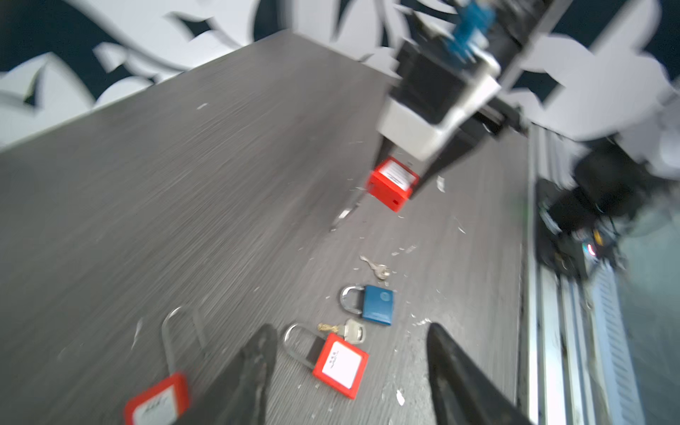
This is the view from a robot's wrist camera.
<question>What is the vector from the point where the gripper's fingertips close together to the key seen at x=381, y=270? Camera axes: x right, y down, z forward. Unit: m.</question>
<answer>(0.044, 0.033, 0.222)</answer>
